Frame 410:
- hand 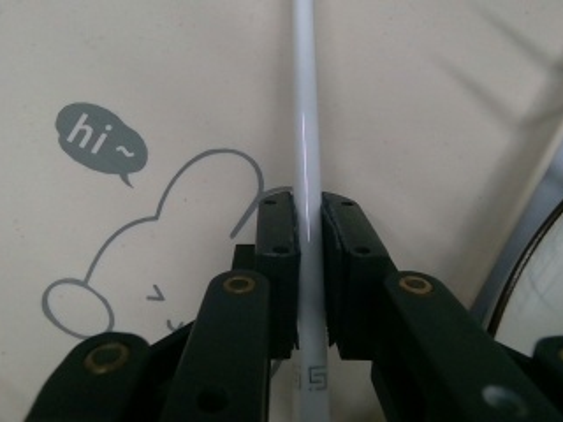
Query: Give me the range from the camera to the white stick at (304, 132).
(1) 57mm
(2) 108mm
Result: 2
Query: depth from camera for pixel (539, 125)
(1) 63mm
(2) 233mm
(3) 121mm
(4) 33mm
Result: 3
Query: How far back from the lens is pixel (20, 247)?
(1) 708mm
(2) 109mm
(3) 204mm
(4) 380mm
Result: 2
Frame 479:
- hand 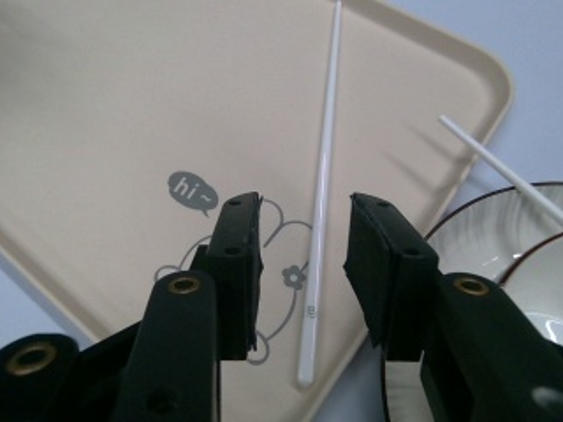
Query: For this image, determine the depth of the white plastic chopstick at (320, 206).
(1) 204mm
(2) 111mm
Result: 1
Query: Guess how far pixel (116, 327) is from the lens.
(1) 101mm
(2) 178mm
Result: 2
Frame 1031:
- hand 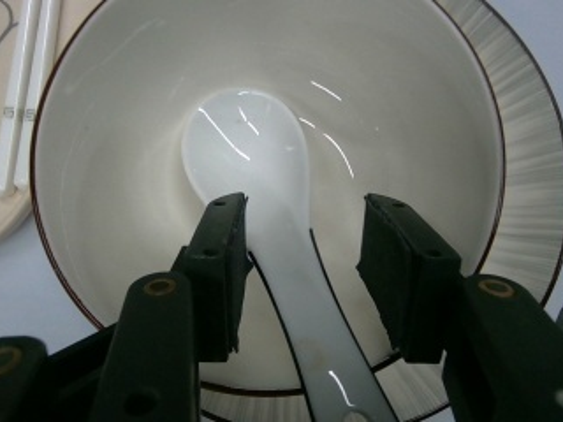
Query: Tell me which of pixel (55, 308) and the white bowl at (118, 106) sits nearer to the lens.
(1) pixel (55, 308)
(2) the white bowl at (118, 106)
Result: 2
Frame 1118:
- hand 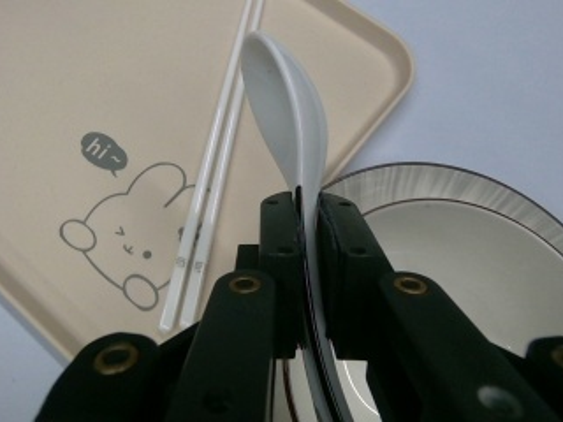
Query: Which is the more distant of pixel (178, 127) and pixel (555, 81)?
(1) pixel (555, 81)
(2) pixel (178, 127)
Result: 1
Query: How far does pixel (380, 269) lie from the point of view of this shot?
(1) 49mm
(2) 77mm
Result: 2
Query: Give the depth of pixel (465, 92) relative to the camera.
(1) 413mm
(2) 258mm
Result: 2
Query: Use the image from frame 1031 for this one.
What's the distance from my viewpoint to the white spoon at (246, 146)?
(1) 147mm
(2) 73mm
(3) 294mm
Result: 1
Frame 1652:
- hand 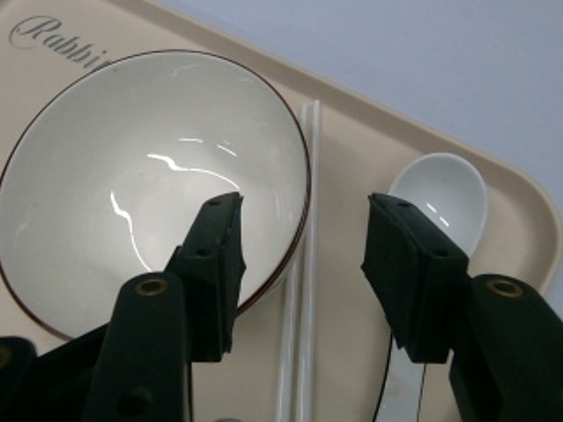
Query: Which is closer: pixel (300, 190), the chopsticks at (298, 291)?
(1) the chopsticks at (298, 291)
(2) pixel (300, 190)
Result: 2
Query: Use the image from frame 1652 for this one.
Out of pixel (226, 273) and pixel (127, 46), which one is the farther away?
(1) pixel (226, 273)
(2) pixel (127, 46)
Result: 2
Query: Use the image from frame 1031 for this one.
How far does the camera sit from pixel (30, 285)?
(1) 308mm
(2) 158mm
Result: 2
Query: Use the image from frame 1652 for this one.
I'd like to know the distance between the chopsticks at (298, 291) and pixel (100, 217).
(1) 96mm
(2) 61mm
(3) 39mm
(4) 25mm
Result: 1
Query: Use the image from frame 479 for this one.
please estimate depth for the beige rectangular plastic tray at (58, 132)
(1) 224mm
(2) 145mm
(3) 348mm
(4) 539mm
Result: 1
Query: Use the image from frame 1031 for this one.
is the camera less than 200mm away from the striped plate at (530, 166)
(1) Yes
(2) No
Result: 1
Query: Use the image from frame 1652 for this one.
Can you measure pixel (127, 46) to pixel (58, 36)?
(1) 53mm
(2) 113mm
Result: 1
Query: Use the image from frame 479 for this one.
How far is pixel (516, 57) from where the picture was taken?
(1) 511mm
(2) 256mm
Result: 2
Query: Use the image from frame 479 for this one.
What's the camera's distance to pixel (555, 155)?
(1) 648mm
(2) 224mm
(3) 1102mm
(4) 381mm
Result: 2
